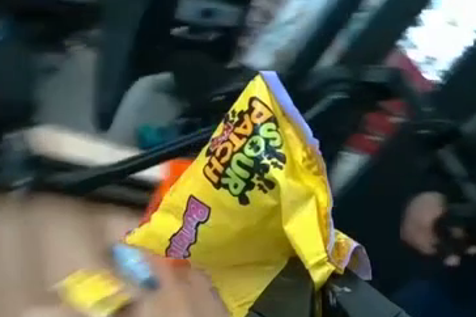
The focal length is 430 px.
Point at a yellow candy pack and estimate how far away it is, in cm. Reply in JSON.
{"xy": [250, 189], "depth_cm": 10.4}
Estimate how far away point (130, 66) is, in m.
0.16
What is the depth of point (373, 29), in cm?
210.2
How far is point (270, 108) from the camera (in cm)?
10.4
